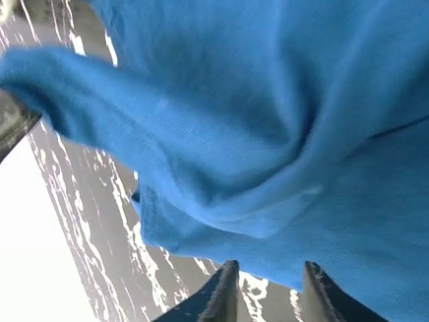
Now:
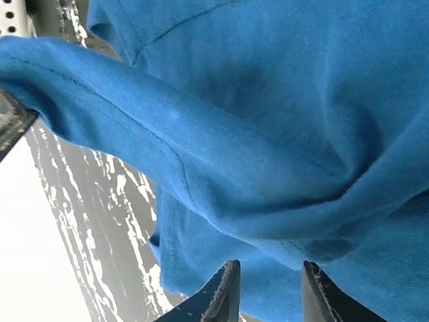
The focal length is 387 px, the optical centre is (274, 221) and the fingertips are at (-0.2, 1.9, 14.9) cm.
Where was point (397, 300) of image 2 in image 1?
[340, 240]
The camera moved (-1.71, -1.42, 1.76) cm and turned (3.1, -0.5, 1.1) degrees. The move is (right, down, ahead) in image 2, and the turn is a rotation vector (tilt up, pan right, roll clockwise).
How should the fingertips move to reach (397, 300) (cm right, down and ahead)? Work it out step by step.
In image 1: (340, 240)
Lens distortion: small
Without the rotation = (340, 240) rotated by (-3.1, 0.5, -1.1) degrees = (344, 260)
Shift in x = 344 − 397 = -53 px
Pixels from centre = 344 − 274 = 70 px
Depth = (focal length × move right − pixels from centre × move ahead) ÷ shift = (387 × (-1.71) − 70 × 1.76) ÷ (-53) = (-661.77 − 123.2) ÷ (-53) = -784.97 ÷ (-53) = 14.8 cm
Right of the camera = (x − centre x) × depth ÷ focal length = (397 − 274) × 14.8 ÷ 387 = 4.7 cm
Down from the camera = (y − centre y) × depth ÷ focal length = (300 − 221) × 14.8 ÷ 387 = 3.0 cm
From the fingertips = (right, down, depth) − fingertips = (4.7, 3.0, 14.8) − (-0.2, 1.9, 14.9) = (4.9, 1.1, -0.1) cm
Between the fingers? maybe
